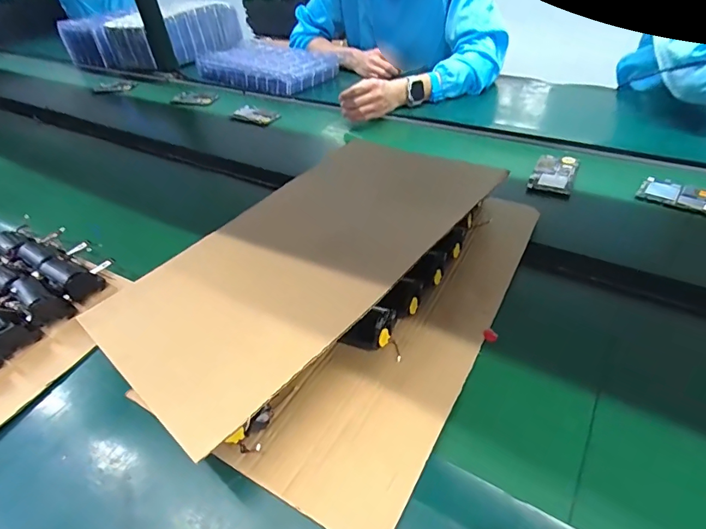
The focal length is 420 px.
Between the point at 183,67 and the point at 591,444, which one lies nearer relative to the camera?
the point at 591,444

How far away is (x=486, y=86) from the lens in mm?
1001

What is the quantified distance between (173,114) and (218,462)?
3.957 feet

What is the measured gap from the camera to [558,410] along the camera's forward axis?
0.409m

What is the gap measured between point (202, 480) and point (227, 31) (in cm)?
133.4

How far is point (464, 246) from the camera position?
0.583 metres

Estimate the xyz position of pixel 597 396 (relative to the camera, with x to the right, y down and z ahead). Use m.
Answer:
(0.239, 0.129, 0.414)

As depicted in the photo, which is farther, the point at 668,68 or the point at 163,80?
the point at 163,80

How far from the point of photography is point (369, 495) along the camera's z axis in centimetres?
35.6

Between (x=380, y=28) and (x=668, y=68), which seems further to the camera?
(x=380, y=28)

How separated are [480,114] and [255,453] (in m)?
0.903

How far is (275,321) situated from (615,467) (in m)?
0.407

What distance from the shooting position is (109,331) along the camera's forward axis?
0.511 meters

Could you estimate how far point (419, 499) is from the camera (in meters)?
0.353

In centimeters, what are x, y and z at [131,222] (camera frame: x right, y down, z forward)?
(-43.6, -8.3, 83.6)

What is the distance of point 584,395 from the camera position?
16.37 inches

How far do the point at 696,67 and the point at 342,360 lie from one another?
81.4 centimetres

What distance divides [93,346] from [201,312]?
127 millimetres

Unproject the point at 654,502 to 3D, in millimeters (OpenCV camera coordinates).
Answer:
(246, 194, 346)

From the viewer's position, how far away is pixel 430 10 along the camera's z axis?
1.035 meters

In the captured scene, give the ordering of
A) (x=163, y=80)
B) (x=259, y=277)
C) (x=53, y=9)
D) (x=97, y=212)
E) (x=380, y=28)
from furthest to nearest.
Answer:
(x=53, y=9)
(x=163, y=80)
(x=380, y=28)
(x=97, y=212)
(x=259, y=277)

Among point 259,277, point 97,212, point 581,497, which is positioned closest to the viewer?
point 581,497

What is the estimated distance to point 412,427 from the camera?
399 mm
